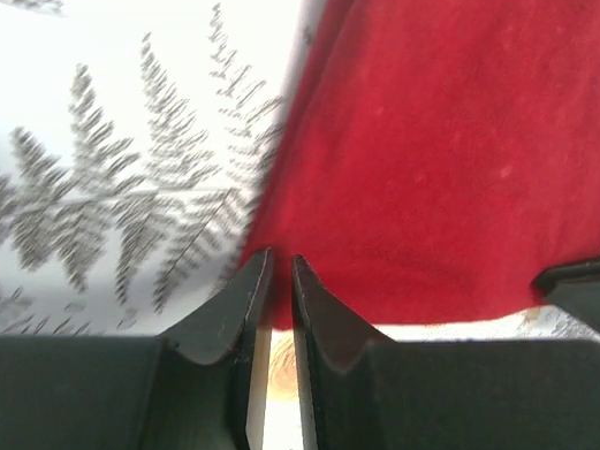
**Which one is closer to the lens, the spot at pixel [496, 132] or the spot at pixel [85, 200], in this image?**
the spot at pixel [85, 200]

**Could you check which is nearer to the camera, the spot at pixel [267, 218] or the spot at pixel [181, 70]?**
the spot at pixel [181, 70]

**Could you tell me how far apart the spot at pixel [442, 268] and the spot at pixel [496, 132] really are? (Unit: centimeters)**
around 6.3 cm

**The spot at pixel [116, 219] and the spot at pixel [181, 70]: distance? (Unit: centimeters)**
around 4.4 cm

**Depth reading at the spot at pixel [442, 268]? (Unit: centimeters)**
around 20.6 cm

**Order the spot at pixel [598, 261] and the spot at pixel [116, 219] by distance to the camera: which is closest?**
the spot at pixel [116, 219]

